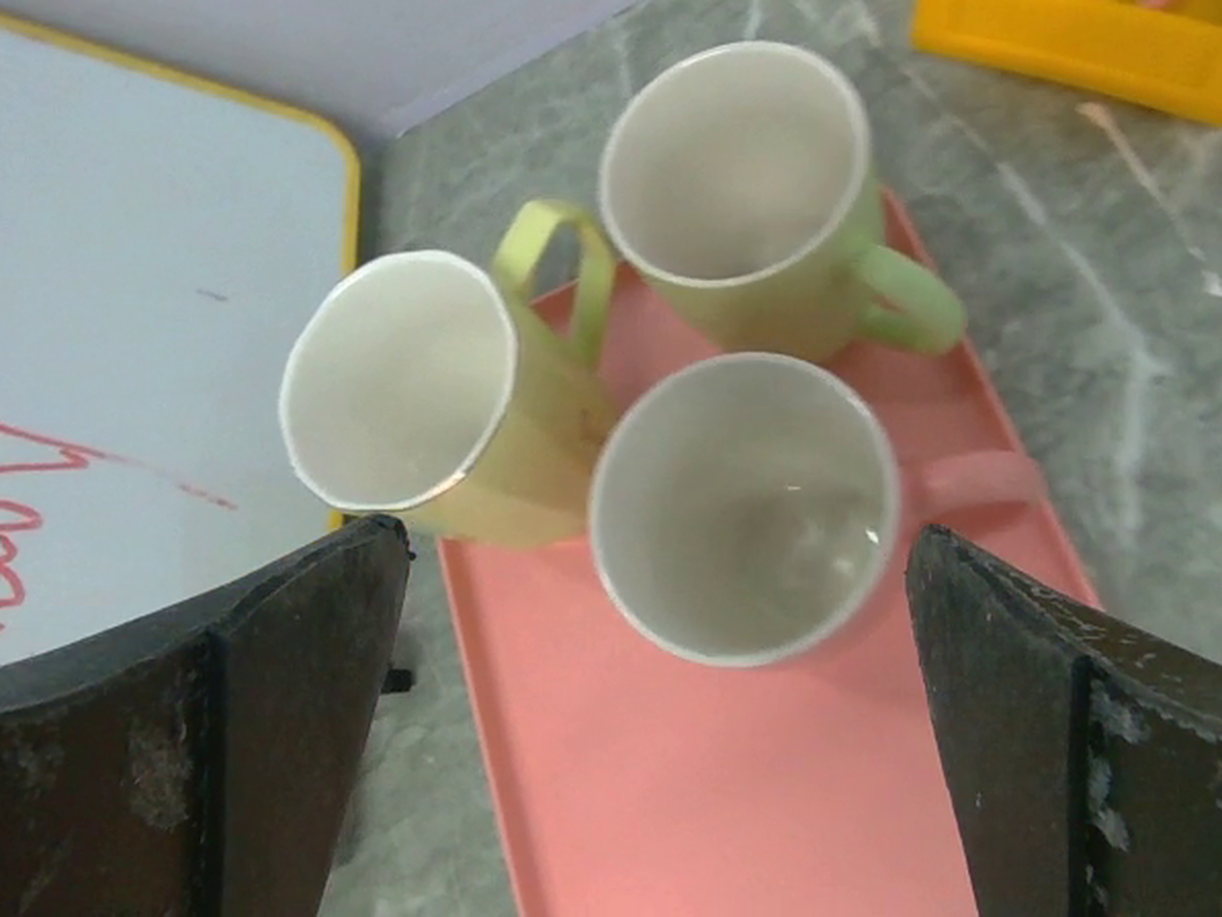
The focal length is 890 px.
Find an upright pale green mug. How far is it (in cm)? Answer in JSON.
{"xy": [744, 181], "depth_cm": 30.0}
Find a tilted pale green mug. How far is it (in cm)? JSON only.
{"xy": [408, 396], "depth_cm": 30.6}
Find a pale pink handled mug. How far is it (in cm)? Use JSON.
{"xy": [744, 508], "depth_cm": 30.5}
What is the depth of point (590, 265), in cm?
31.1
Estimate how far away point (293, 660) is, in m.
0.107
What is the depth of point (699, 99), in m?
0.278
